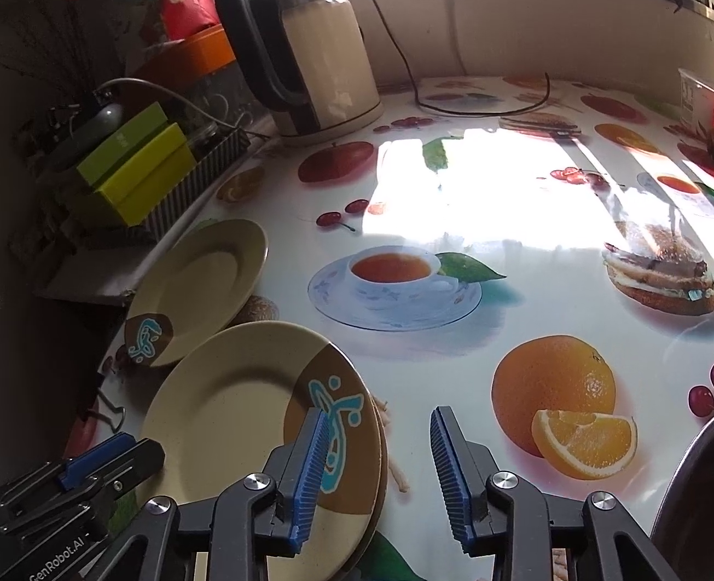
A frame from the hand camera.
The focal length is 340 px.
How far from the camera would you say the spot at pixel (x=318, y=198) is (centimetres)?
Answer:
29.5 cm
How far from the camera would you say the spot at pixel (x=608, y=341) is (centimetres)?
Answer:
13.8 cm
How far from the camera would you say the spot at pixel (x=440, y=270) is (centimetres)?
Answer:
20.1 cm
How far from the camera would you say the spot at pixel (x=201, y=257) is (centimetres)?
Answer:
28.2 cm
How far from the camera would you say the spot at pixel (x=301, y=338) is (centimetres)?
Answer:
16.6 cm
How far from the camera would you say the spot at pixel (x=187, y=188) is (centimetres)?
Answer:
39.5 cm
